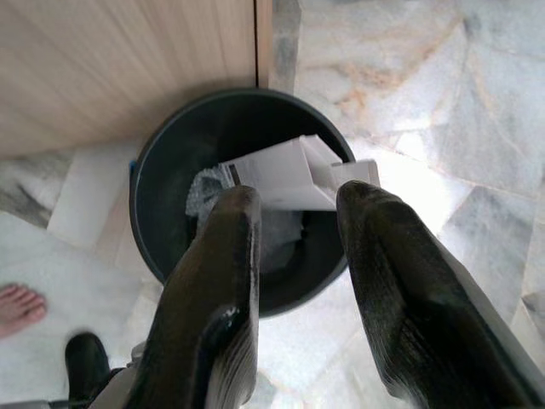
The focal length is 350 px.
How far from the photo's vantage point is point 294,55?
0.73m

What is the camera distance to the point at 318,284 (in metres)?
0.46

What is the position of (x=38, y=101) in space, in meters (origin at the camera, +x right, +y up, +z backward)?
(-0.287, 0.122, -0.430)

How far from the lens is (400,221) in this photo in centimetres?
6.8

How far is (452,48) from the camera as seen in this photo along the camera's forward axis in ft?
2.49

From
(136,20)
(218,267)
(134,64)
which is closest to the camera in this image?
(218,267)

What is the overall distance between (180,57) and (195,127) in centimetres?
9.5

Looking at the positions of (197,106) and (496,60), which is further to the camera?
(496,60)

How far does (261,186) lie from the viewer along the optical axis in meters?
0.52

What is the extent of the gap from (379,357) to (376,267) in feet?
0.07

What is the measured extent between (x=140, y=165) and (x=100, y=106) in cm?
13.1

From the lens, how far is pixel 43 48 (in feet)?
1.08

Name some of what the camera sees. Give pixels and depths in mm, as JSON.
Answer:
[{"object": "carton", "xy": [278, 175], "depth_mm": 467}]

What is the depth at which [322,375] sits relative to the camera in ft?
2.19

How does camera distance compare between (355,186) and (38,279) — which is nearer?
(355,186)

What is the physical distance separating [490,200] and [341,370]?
467mm

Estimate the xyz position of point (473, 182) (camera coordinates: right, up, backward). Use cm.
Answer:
(43.0, 3.6, -72.8)

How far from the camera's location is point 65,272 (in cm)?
68.2
